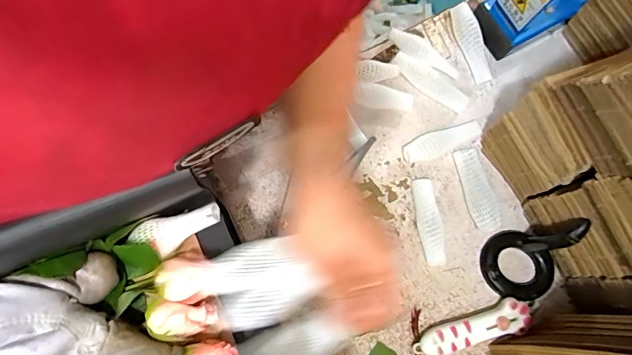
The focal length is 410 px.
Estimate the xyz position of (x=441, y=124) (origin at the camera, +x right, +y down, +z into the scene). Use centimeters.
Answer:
(13.6, -5.8, 46.9)

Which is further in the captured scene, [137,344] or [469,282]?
[469,282]

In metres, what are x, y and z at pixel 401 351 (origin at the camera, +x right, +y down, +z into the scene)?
(0.083, 0.171, 0.407)

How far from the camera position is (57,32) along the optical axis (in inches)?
3.73

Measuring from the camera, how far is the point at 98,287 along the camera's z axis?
0.938 ft

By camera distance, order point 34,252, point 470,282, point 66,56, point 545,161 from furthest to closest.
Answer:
point 470,282, point 545,161, point 34,252, point 66,56

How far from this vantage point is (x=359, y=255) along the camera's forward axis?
268 millimetres

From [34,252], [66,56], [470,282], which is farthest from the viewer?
[470,282]

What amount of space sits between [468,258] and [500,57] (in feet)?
0.750

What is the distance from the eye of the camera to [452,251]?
0.434 meters

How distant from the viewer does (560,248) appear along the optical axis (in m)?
0.408

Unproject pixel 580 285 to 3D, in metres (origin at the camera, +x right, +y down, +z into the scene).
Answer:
(0.248, 0.103, 0.409)

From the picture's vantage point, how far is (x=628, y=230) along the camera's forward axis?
0.334 meters

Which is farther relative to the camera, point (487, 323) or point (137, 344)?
point (487, 323)

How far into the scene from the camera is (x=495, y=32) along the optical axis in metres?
0.471

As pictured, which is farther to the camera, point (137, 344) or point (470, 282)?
point (470, 282)

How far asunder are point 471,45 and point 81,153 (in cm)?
45.5

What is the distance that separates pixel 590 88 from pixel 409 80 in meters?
0.196

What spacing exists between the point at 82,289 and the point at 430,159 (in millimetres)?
352

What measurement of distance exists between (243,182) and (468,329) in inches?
10.41

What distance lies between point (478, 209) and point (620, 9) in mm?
238

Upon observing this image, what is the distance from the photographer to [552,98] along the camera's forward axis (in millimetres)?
356

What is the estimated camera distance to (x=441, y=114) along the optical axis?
0.472 metres
